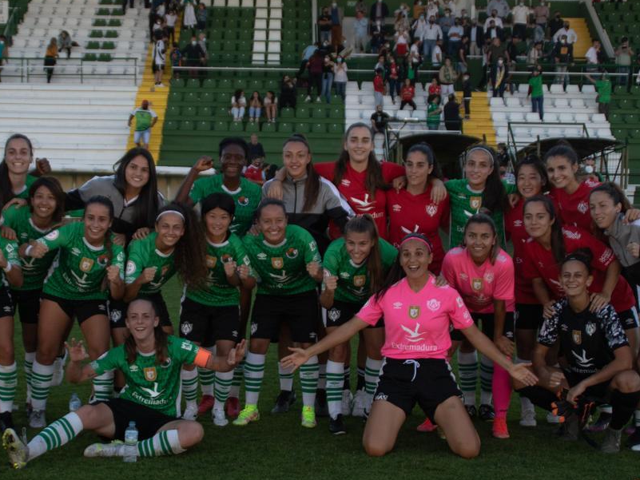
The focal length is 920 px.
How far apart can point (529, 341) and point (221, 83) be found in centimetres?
1742

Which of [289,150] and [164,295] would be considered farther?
[164,295]

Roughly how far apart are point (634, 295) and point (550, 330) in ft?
2.39

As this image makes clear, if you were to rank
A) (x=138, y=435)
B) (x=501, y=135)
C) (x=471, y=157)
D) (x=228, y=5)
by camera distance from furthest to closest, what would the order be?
(x=228, y=5) > (x=501, y=135) > (x=471, y=157) > (x=138, y=435)

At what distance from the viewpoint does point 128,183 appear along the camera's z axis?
585 cm

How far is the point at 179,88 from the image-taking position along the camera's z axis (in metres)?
22.4

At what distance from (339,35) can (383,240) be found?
59.0 feet

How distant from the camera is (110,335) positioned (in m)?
5.79

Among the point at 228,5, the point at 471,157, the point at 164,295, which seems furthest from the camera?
the point at 228,5

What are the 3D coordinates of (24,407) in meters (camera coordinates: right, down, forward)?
(-2.01, 1.14, 6.16)

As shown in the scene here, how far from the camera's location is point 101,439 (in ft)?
17.4

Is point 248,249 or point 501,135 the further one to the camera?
point 501,135

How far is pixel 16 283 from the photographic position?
5397 millimetres

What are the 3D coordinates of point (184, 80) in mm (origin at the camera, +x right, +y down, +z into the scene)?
(-3367, -3964, 22669)

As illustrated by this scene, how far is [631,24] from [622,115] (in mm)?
4664

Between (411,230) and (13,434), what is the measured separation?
2914 millimetres

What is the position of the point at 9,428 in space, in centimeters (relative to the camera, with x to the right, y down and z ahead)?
(-176, 107, 514)

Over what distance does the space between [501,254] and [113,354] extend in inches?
96.1

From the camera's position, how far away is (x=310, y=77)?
2197 centimetres

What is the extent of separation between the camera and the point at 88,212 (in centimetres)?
542

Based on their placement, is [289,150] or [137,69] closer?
[289,150]

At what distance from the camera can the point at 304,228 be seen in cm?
621

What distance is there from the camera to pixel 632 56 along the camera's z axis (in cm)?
2323
